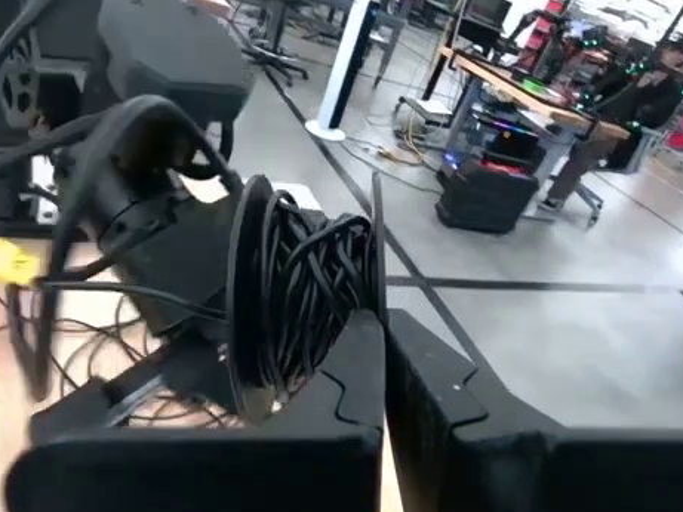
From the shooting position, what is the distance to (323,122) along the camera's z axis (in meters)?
3.42

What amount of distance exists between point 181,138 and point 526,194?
114.43 inches

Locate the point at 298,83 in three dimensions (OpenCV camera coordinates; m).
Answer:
(-0.375, -1.504, 4.137)

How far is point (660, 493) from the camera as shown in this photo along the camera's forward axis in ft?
0.11

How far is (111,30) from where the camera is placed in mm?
185

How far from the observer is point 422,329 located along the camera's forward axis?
90 mm

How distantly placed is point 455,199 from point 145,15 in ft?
8.79

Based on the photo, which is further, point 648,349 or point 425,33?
point 425,33

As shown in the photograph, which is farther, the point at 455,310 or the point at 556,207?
the point at 556,207

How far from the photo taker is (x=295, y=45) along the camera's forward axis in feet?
15.53

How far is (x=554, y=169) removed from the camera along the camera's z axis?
129.37 inches

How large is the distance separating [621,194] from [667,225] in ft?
1.64

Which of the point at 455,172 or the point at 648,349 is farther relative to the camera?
the point at 455,172

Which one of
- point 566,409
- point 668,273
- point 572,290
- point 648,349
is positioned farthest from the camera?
point 668,273

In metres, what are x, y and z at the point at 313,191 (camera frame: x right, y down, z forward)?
(-0.155, -0.353, 2.615)

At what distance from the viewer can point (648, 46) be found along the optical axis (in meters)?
3.01

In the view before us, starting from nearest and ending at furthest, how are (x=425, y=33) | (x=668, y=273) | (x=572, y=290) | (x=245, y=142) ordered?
(x=572, y=290) < (x=245, y=142) < (x=668, y=273) < (x=425, y=33)

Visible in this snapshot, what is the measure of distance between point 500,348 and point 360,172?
60.02 inches

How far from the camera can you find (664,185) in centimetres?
527.3

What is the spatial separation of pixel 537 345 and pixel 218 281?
7.057ft

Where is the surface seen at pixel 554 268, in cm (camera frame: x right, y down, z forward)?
(125.0, 7.3, 281.0)

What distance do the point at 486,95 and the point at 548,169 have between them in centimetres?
80.0

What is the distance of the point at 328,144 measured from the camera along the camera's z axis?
3281mm
